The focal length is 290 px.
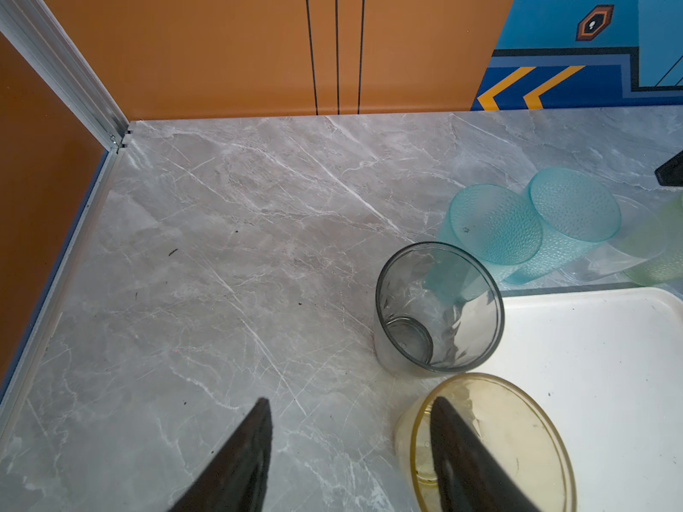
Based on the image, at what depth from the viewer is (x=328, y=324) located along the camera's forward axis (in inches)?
12.68

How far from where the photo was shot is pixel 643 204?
0.39 meters

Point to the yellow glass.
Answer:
(497, 439)

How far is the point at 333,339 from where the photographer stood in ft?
1.03

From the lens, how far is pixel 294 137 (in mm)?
452

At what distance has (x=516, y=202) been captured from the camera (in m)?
0.26

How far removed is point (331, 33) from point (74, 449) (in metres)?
0.53

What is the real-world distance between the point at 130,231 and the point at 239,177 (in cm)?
15.0

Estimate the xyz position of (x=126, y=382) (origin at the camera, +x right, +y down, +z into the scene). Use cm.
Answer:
(-21.5, 11.9, 30.0)

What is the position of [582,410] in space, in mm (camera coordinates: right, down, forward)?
(238, 142, 276)

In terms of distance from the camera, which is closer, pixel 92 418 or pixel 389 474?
pixel 389 474

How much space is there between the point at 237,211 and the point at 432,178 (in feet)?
0.91

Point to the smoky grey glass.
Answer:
[438,306]

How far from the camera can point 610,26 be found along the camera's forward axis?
0.40m

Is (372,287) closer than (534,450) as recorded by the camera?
No

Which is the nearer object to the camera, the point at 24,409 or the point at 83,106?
the point at 24,409

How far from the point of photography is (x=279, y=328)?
321 millimetres

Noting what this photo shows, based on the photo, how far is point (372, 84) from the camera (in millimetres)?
462

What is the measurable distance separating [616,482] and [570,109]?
506 millimetres
